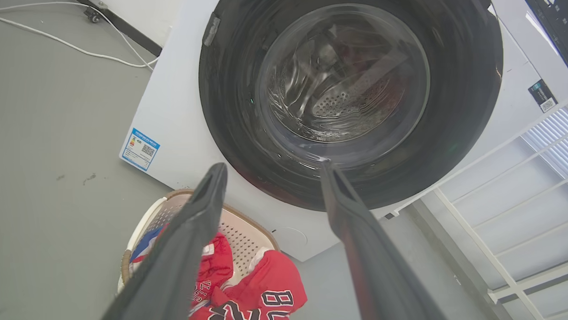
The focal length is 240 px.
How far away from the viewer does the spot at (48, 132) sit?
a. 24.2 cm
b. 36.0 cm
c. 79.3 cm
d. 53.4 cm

d

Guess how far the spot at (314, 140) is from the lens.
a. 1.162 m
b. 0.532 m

b

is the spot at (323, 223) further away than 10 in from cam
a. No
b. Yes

b

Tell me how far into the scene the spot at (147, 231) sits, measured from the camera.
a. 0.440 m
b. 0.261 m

a

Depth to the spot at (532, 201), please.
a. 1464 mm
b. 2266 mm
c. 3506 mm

a

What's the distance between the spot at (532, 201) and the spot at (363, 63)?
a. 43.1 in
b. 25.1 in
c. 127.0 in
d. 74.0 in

d

